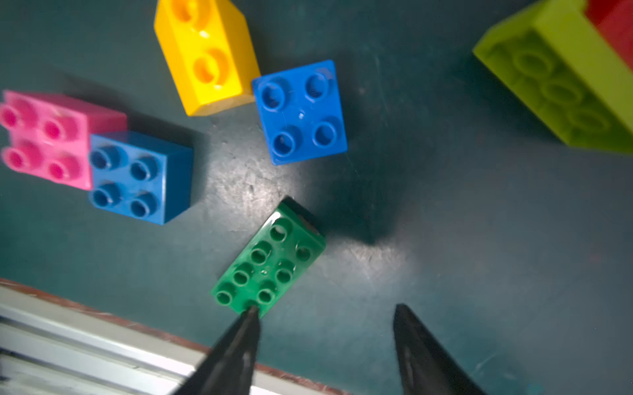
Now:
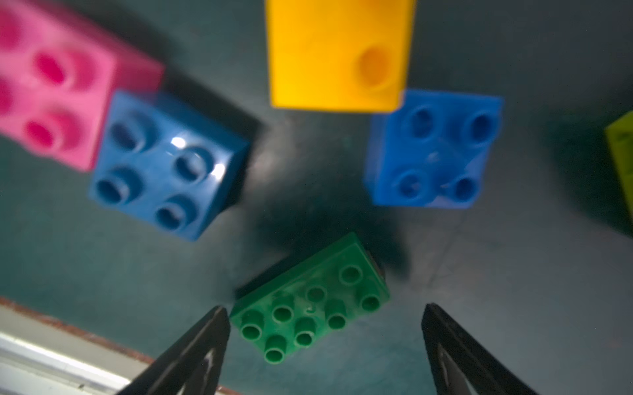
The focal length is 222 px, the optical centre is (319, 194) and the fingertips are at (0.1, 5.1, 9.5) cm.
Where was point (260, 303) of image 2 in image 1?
[227, 273]
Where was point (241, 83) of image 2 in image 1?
[175, 110]
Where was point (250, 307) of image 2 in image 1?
[222, 278]
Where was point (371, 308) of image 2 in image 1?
[306, 259]
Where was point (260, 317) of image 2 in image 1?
[231, 285]
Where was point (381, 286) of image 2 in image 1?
[310, 239]
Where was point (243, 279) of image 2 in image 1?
[223, 256]
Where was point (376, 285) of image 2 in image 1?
[304, 238]
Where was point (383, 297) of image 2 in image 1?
[317, 247]
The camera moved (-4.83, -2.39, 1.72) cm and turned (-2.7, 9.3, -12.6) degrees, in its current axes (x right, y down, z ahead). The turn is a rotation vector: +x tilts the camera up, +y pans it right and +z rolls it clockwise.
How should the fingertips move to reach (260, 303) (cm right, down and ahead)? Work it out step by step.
In image 1: (227, 273)
Lens distortion: small
With the camera's turn undone = (227, 273) rotated by (2.7, -9.3, 12.6) degrees = (168, 240)
Disparity in x = 168 − 260 = -92 px
Pixels from centre = 168 − 319 = -151 px
Depth = (focal length × move right − pixels from centre × move ahead) / disparity = (222 × (-4.83) − (-151) × 1.72) / (-92) = (-1072.26 − (-259.72)) / (-92) = -812.54 / (-92) = 8.8 cm
Right of the camera ≈ -2.3 cm
Down from the camera ≈ 4.0 cm
Offset = (right, down, depth) − fingertips = (-2.3, 4.0, 8.8) − (0.1, 5.1, 9.5) = (-2.4, -1.1, -0.7) cm
Between the fingers? maybe
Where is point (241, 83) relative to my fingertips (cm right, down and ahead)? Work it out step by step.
In image 1: (175, 110)
Lens distortion: small
With the camera's turn undone = (175, 110) rotated by (2.7, -9.3, 12.6) degrees = (141, 48)
Disparity in x = 141 − 241 = -100 px
Pixels from centre = 141 − 319 = -178 px
Depth = (focal length × move right − pixels from centre × move ahead) / disparity = (222 × (-4.83) − (-178) × 1.72) / (-100) = (-1072.26 − (-306.16)) / (-100) = -766.1 / (-100) = 7.7 cm
Right of the camera ≈ -2.7 cm
Down from the camera ≈ -3.6 cm
Offset = (right, down, depth) − fingertips = (-2.7, -3.6, 7.7) − (0.1, 5.1, 9.5) = (-2.8, -8.7, -1.8) cm
Between the fingers? no
